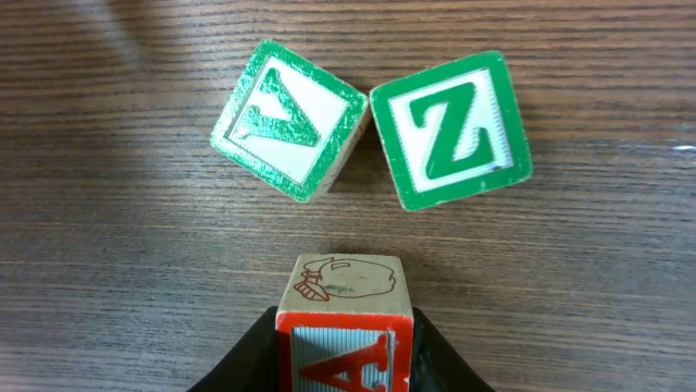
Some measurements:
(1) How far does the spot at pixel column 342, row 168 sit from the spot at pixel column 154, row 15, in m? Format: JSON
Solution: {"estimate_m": 0.081}
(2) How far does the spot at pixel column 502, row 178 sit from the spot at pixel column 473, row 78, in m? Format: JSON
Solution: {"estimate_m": 0.023}
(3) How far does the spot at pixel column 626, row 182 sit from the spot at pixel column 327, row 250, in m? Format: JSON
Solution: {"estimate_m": 0.095}
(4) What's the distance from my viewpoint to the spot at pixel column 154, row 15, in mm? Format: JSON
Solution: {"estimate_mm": 117}
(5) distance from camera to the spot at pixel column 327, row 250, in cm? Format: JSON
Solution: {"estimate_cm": 11.9}
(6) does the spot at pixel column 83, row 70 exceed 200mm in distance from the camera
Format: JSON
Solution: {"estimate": false}
